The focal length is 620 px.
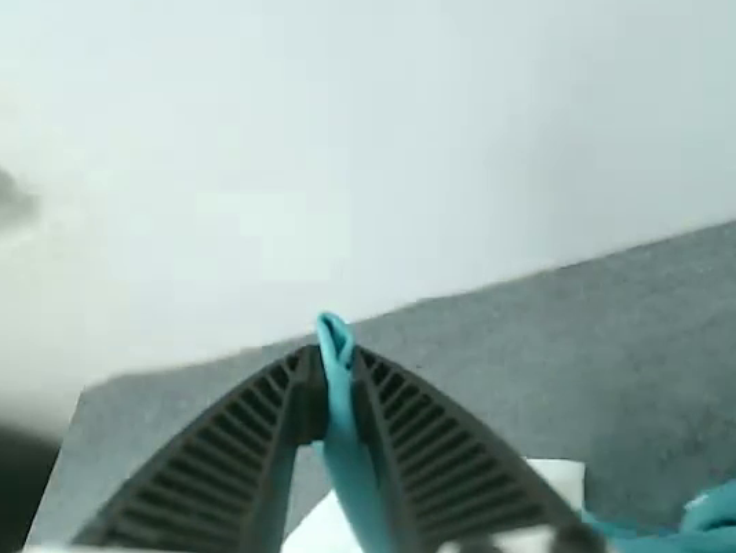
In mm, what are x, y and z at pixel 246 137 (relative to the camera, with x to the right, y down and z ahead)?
(-90, -103, 457)

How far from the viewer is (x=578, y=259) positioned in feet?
1.76

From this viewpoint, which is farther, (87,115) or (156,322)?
(156,322)

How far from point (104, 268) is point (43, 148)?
0.418 ft

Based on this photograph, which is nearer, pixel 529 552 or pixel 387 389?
pixel 529 552

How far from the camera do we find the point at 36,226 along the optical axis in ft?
1.72

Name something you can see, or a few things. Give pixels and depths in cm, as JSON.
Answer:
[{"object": "teal shirt", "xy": [338, 403], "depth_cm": 12.5}]

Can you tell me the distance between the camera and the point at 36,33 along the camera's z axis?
0.40 metres

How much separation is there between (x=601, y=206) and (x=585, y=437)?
0.602ft

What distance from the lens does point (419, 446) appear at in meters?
0.10

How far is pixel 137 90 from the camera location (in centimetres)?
43.0

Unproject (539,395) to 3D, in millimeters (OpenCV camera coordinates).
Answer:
(128, 88, 467)

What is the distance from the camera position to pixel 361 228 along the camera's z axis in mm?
518

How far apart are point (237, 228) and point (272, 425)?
1.411ft

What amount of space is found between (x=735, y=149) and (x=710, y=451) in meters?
0.22

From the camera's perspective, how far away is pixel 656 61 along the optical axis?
0.41 m

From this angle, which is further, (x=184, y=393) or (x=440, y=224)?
(x=184, y=393)

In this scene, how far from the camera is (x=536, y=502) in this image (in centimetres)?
8.6
